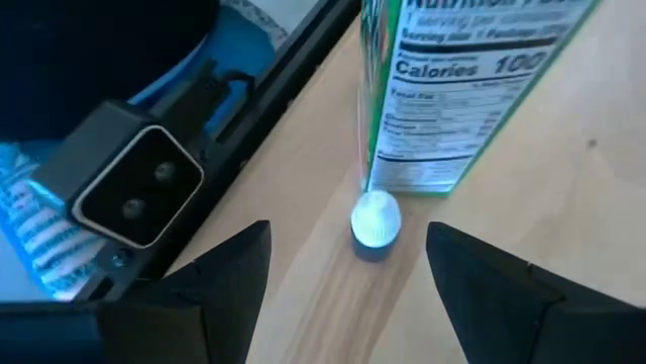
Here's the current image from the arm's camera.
[request] State which way the green cardboard cereal box seen at (459, 91) must move sideways for it to be horizontally centred in the photo.
[reply] Left
[request] For the green cardboard cereal box seen at (459, 91) to reach the small white-capped dropper bottle seen at (375, 219), which vertical direction in the image does it need to move?
[reply] Down
